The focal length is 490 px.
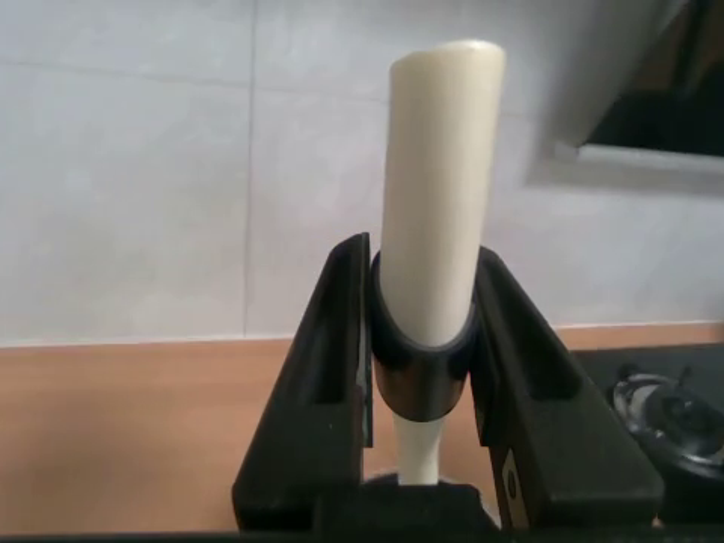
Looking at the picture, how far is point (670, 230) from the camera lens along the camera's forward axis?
0.927 m

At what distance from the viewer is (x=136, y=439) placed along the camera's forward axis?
1.972ft

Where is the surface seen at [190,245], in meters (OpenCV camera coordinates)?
(-0.248, -0.038, 0.723)

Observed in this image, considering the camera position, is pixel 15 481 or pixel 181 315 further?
pixel 181 315

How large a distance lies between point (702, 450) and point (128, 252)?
868 mm

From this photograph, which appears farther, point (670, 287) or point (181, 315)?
point (670, 287)

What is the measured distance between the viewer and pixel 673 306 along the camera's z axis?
1.068 metres

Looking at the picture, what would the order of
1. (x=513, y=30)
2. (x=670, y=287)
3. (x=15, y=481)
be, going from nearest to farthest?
1. (x=15, y=481)
2. (x=513, y=30)
3. (x=670, y=287)

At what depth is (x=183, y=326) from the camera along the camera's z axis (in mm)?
794

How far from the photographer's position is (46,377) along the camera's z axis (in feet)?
2.156

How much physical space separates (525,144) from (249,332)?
53.6cm

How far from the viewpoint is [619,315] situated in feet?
3.398

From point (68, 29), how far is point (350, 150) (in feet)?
1.158

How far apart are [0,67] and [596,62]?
0.765m

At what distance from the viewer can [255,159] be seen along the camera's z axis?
0.674 meters

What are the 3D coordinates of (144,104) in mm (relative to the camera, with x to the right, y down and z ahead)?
(-265, -203, 607)

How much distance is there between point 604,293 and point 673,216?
0.635 feet

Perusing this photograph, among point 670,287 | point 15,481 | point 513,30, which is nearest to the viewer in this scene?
point 15,481

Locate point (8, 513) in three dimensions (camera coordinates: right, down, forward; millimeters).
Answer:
(-360, 247, 504)

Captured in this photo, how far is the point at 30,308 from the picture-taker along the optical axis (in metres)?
0.726

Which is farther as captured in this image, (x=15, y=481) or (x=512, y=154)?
(x=512, y=154)

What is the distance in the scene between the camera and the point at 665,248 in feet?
3.127

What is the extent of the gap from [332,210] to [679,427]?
0.614 metres
